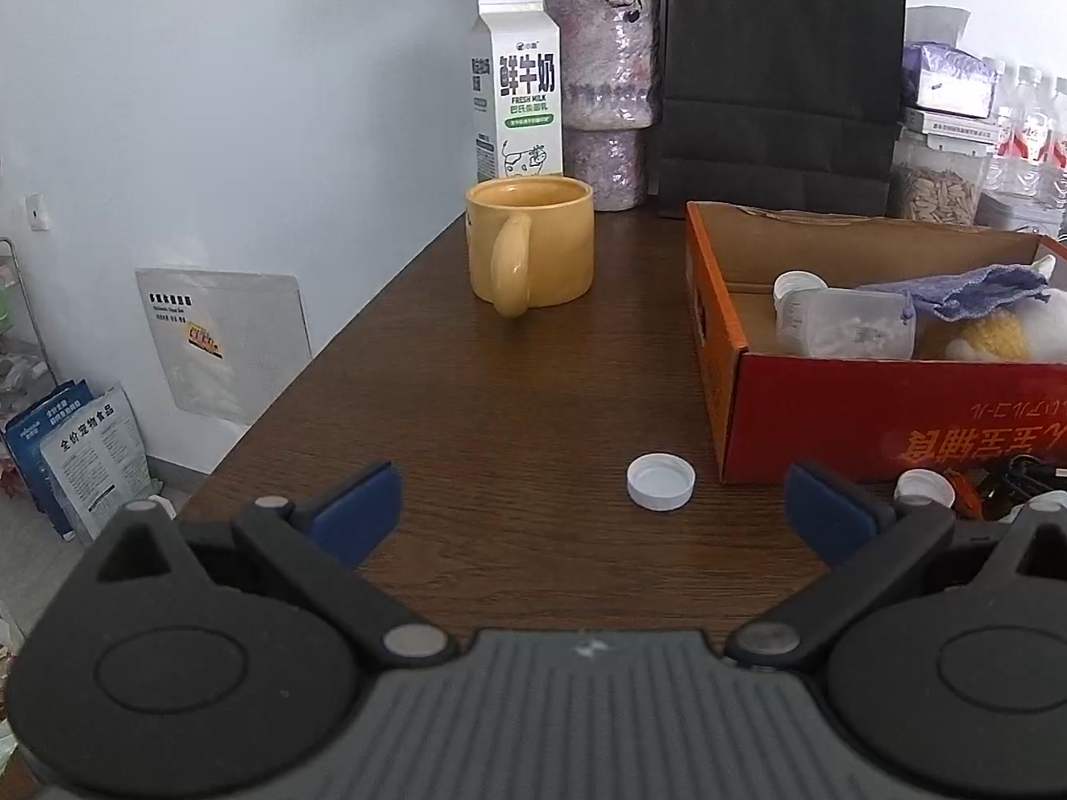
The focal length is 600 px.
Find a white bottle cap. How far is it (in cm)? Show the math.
Location: (660, 482)
Opposite edges: (626, 482), (695, 482)
Size in the image = 695 - 626 = 69 px
Actual size: about 3.0 cm
Depth = focal length * actual size / size in the image = 600 * 3.0 / 69 = 26.1 cm
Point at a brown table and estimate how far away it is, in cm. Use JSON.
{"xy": [453, 407], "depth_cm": 32.1}
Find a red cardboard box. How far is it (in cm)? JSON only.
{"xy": [942, 416], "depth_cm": 23.6}
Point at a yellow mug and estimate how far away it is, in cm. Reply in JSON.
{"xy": [531, 248], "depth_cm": 40.6}
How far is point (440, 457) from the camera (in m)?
0.284
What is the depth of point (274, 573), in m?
0.071
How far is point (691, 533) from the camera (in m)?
0.238
